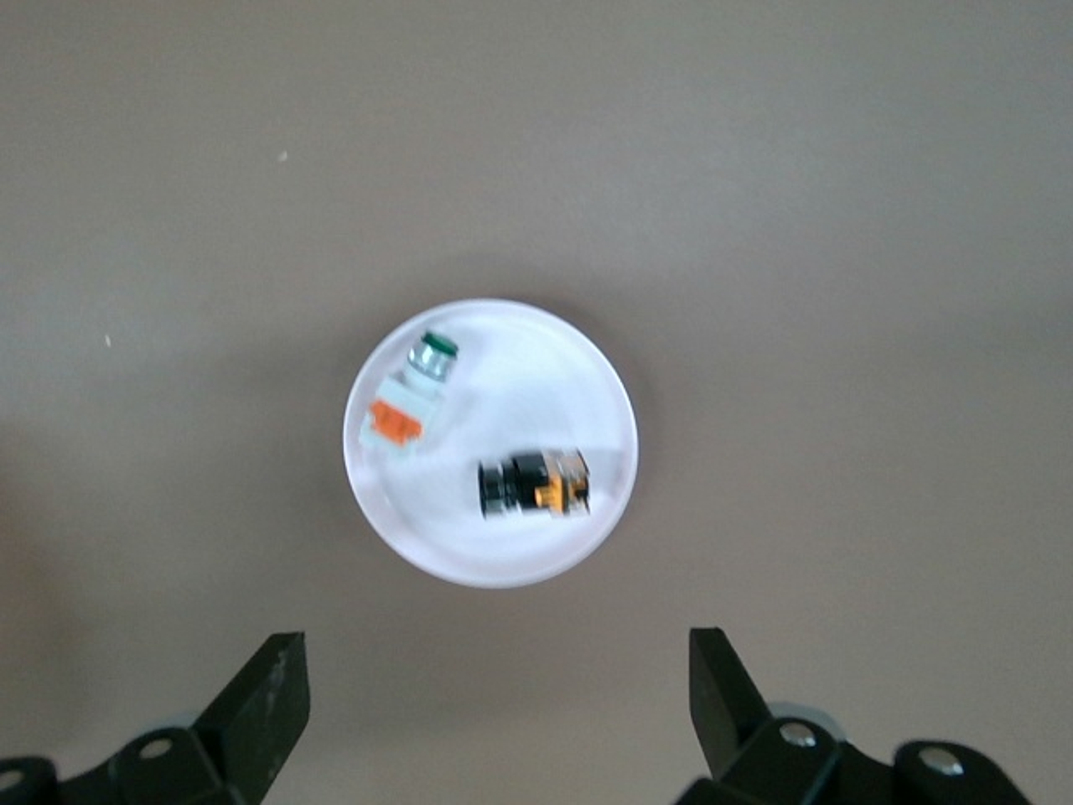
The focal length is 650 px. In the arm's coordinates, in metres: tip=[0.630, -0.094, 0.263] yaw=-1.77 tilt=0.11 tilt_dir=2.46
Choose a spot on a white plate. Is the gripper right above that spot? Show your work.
White plate: at (530, 386)
Going straight down, the gripper lands at: (538, 414)
Gap right in the image ≈ -0.005 m
Gap up in the image ≈ 0.018 m
Image right, in the arm's axes = (cos(yaw), sin(yaw)) = (cos(-1.77), sin(-1.77)) = (-0.198, -0.980)
Image up, in the arm's axes = (-sin(yaw), cos(yaw)) = (0.980, -0.198)
Move = gap right × image right + gap up × image up = -0.005 × (-0.198, -0.980) + 0.018 × (0.980, -0.198) = (0.019, 0.001) m
New position = tip + move = (0.630, -0.094) + (0.019, 0.001) = (0.649, -0.093) m
Distance to move = √(0.019² + 0.001²) = 0.019 m
Lined up (within 0.02 m)? 0.019 < 0.02, so yes
